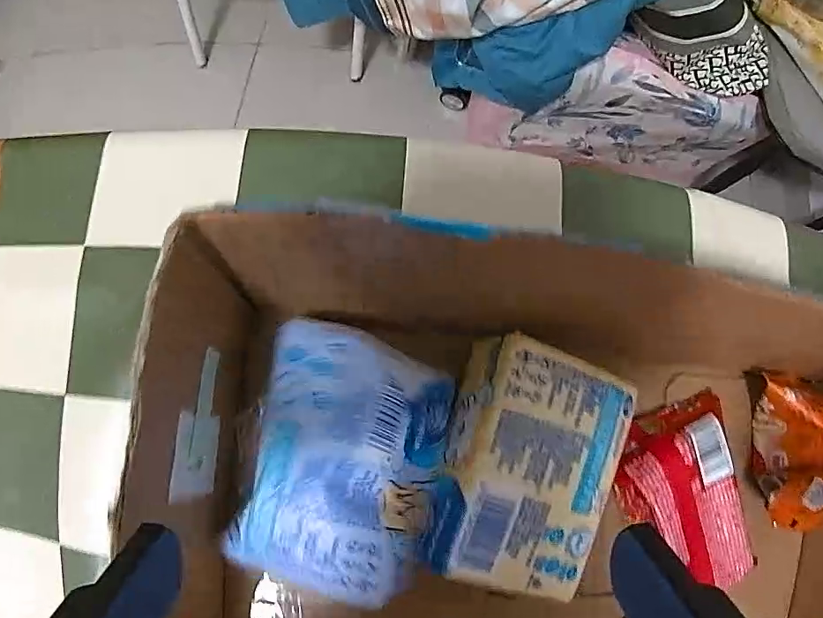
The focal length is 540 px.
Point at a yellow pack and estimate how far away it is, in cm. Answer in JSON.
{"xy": [530, 469], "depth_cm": 19.4}
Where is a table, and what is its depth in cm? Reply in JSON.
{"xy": [35, 266], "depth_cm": 23.8}
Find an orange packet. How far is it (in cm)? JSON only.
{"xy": [795, 451], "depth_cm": 22.2}
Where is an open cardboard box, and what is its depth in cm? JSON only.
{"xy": [212, 292], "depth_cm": 17.5}
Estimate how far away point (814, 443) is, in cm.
21.1
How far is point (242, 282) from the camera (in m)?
0.193
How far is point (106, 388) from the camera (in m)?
0.237
